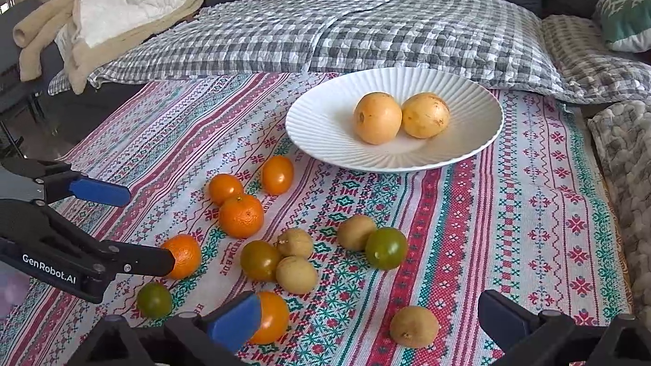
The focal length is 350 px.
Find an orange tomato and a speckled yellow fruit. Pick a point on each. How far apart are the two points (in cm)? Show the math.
Orange tomato: pixel (278, 171), depth: about 29.8 cm
Speckled yellow fruit: pixel (376, 112), depth: about 31.4 cm
Gap across the image: about 10.4 cm
Depth gap = 31.4 - 29.8 = 1.6 cm
Straight-line distance = sqrt(gap across the image^2 + depth gap^2) = sqrt(10.4^2 + 1.6^2) = 10.5 cm
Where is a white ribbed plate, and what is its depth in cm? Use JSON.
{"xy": [319, 123], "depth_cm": 34.2}
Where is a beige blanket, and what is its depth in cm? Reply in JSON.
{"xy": [102, 35], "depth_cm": 78.6}
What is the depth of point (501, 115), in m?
0.301
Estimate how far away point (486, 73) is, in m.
0.397
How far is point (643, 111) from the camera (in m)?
0.277
